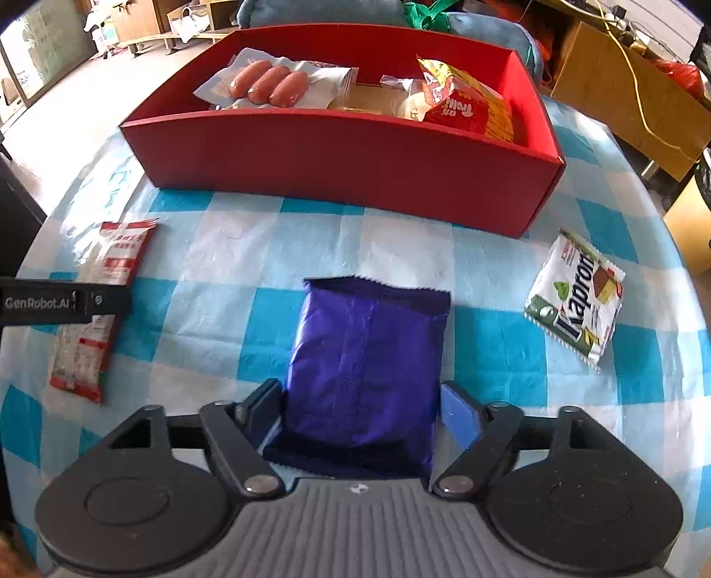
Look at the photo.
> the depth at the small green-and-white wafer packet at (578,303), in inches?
Looks like 6.2 in.
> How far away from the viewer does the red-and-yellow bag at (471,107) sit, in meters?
Looks like 0.167 m.
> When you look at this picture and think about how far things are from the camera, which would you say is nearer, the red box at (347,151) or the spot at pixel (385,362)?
The spot at pixel (385,362).
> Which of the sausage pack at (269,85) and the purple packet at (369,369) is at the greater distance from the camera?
I'd go with the sausage pack.
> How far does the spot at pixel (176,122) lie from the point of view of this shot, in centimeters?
The spot at pixel (176,122) sits about 15.6 cm away.
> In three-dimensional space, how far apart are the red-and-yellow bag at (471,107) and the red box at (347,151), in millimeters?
approx 84 mm
